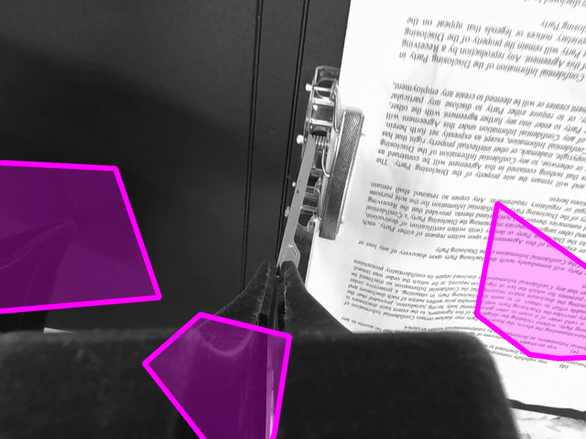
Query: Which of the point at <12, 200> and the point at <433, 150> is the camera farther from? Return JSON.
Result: {"answer": "point at <12, 200>"}
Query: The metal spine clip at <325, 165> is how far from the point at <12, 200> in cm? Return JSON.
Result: {"answer_cm": 18.7}
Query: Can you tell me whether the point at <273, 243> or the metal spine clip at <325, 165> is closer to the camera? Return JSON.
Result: {"answer": "metal spine clip at <325, 165>"}
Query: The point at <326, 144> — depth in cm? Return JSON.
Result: {"answer_cm": 17.2}
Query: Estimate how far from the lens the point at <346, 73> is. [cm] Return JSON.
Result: {"answer_cm": 15.8}
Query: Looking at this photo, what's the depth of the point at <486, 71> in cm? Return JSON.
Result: {"answer_cm": 15.2}
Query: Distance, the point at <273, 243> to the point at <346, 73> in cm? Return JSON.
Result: {"answer_cm": 9.8}
